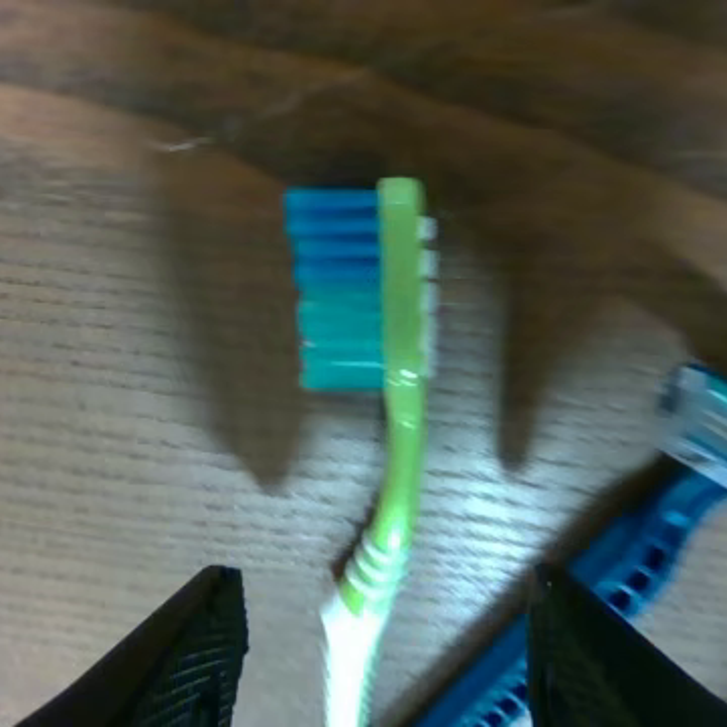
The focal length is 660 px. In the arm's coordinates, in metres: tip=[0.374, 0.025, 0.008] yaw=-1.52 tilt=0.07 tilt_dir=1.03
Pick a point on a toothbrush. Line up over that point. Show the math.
Toothbrush: pixel (360, 233)
Where the gripper would land: (368, 527)
Offset right in the picture ~ -0.001 m
Offset up in the picture ~ 0.050 m
Picture right, in the arm's axes = (cos(yaw), sin(yaw)) = (cos(-1.52), sin(-1.52)) = (0.051, -0.999)
Picture up, in the arm's axes = (-sin(yaw), cos(yaw)) = (0.999, 0.051)
Move = offset right * picture right + offset up * picture up = -0.001 * (0.051, -0.999) + 0.050 * (0.999, 0.051) = (0.050, 0.004) m
Goal = tip + move = (0.374, 0.025) + (0.050, 0.004) = (0.424, 0.029) m
Length of the move = sqrt(0.050**2 + 0.004**2) = 0.050 m
Lined up before the move (within 0.02 m)? 0.050 >= 0.02, so no
